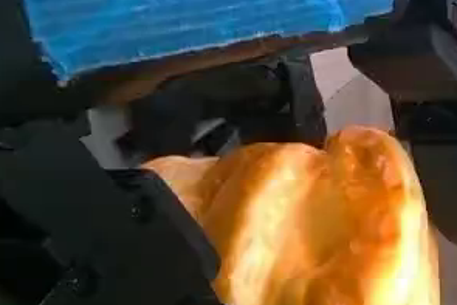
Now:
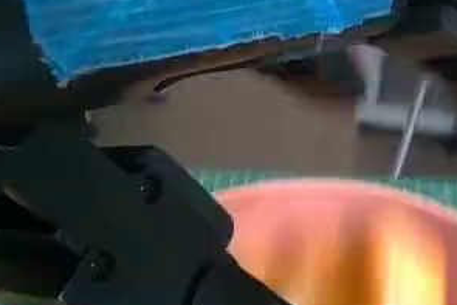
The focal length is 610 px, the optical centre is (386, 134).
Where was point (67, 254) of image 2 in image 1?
on the gripper
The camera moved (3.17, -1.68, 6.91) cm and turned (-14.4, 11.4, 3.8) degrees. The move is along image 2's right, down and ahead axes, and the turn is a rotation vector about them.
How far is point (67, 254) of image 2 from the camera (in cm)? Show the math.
Same point in image 1: it moves with the camera, so can't triangulate
Depth by eye ≈ 8.2 cm
